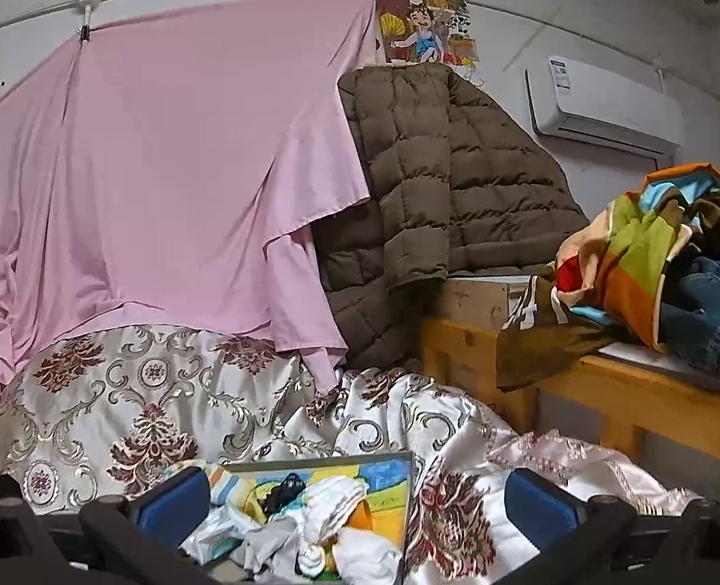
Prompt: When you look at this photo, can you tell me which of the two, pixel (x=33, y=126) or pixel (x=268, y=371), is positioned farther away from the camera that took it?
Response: Pixel (x=33, y=126)

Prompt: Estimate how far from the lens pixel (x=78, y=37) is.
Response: About 41.3 inches

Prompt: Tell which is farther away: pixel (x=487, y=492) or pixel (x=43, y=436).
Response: Pixel (x=43, y=436)

